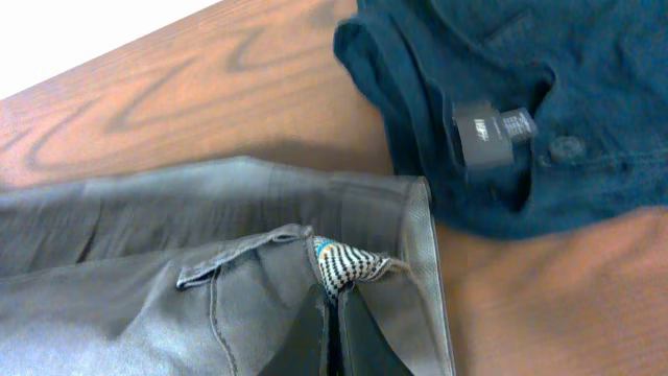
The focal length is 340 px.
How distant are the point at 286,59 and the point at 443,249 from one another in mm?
209

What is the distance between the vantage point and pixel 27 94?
1.266 ft

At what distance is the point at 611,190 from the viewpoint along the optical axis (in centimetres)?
18.4

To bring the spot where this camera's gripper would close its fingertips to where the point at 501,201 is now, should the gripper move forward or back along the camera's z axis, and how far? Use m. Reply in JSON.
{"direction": "forward", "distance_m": 0.112}

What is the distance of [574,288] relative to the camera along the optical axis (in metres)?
0.197

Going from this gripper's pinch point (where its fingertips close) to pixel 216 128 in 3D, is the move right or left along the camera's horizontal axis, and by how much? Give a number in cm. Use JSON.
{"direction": "left", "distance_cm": 10.1}

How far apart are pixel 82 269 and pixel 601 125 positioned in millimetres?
415

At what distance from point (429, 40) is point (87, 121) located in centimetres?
34.2

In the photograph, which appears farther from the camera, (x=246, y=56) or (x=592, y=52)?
(x=246, y=56)

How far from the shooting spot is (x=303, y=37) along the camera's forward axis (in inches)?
12.07

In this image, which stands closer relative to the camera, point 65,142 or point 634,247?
point 634,247

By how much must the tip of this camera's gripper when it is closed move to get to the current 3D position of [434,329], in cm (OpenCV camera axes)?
(6.2, 5.0, 10.5)

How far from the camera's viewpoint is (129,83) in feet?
1.140

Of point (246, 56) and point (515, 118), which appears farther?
point (246, 56)

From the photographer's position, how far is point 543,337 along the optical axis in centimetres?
19.4

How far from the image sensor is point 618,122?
0.620ft

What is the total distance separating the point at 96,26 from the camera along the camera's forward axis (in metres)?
0.344

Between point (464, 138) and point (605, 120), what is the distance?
80 millimetres

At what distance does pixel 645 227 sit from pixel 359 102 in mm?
200

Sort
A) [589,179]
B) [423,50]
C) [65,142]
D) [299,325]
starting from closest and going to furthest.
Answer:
[299,325] < [589,179] < [423,50] < [65,142]

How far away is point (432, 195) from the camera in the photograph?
22.2 centimetres

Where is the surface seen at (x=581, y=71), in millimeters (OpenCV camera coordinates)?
(152, -69, 203)

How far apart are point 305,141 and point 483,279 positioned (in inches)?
6.38

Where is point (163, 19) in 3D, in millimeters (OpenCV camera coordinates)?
(-177, -177, 355)

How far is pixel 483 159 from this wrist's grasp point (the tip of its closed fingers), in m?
0.143

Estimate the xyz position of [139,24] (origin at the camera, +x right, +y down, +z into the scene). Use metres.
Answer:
(-0.202, -0.171, 0.355)

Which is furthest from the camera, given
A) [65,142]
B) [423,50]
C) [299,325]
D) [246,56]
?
[65,142]
